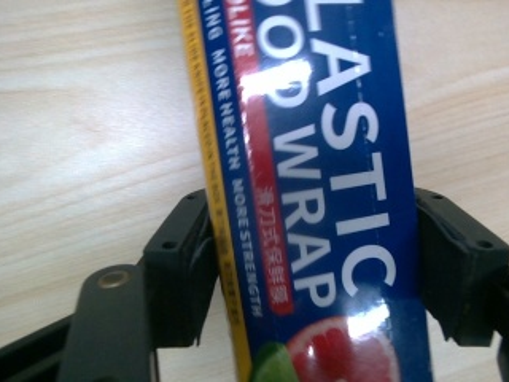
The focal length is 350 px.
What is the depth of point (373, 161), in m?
0.07
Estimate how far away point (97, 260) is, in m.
0.12
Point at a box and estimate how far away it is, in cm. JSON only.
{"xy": [293, 59], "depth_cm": 6.6}
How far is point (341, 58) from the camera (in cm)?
6.8
